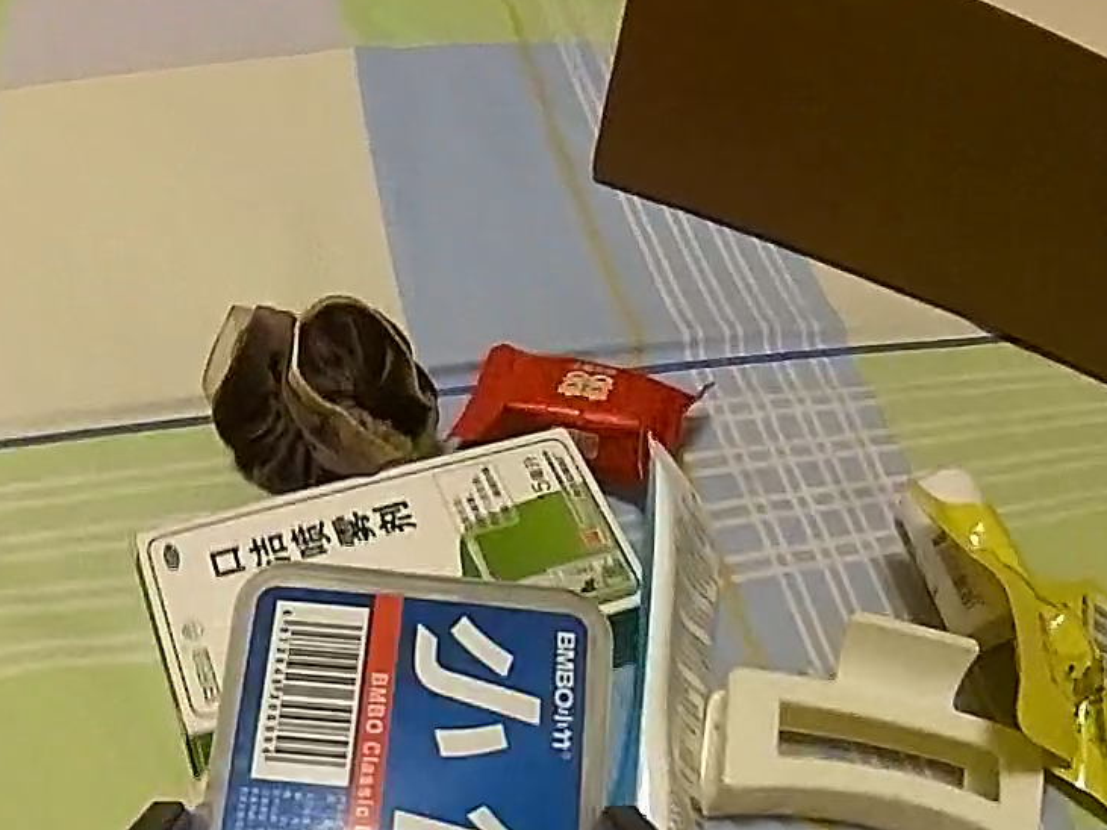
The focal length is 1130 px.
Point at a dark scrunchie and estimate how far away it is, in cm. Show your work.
Pixel: (321, 399)
Endpoints: (209, 410), (424, 367)
Size in the image = sqrt((424 - 209)**2 + (410 - 367)**2) = 219 px
True size ~ 5.8 cm
Distance from the camera = focal length * true size / size in the image = 1130 * 5.8 / 219 = 29.9 cm
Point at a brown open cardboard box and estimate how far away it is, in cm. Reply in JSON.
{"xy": [1038, 93], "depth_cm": 27.8}
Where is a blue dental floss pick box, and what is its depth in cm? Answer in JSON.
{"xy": [399, 823], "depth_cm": 13.6}
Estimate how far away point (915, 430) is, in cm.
33.5
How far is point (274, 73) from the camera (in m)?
0.404
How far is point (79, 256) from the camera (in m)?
0.350
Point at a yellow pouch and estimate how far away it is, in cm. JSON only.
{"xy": [1050, 653], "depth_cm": 24.4}
